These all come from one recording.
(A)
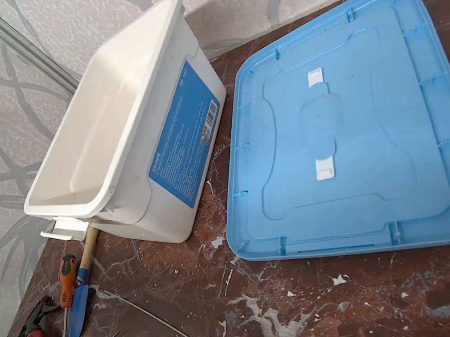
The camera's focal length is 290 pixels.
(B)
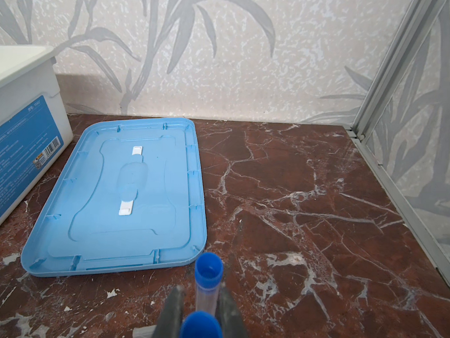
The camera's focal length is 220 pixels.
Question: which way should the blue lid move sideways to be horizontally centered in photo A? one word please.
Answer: Left.

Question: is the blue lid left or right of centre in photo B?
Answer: Left.

